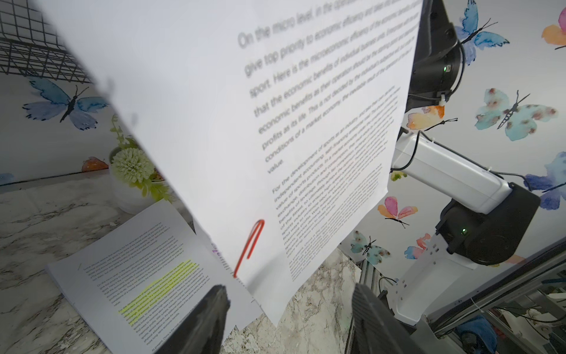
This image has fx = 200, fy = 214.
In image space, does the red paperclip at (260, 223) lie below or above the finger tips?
Above
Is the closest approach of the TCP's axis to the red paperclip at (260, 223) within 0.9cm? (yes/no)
No
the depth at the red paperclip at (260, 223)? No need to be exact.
12cm
